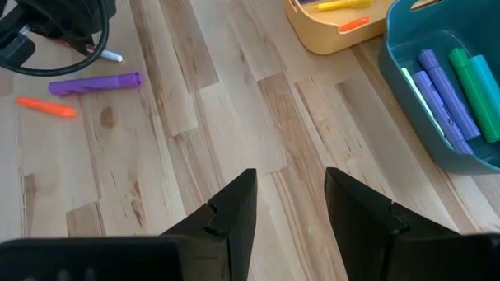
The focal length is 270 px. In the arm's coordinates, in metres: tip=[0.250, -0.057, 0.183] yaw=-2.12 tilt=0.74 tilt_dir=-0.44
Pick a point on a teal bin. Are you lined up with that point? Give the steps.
Teal bin: pixel (461, 82)
Going straight down, the gripper lands at: (295, 215)
Gap right in the picture ≈ 0.207 m
Gap up in the picture ≈ 0.151 m
Picture right, in the arm's axes = (cos(yaw), sin(yaw)) = (cos(-2.12), sin(-2.12)) = (-0.522, -0.853)
Picture up, in the arm's axes = (-sin(yaw), cos(yaw)) = (0.853, -0.522)
Move = gap right * picture right + gap up * picture up = 0.207 * (-0.522, -0.853) + 0.151 * (0.853, -0.522) = (0.021, -0.255) m
Target = tip + move = (0.250, -0.057) + (0.021, -0.255) = (0.271, -0.312) m
Distance to move = sqrt(0.021^2 + (-0.255)^2) = 0.256 m
Lined up (within 0.02 m)? 0.256 >= 0.02, so no
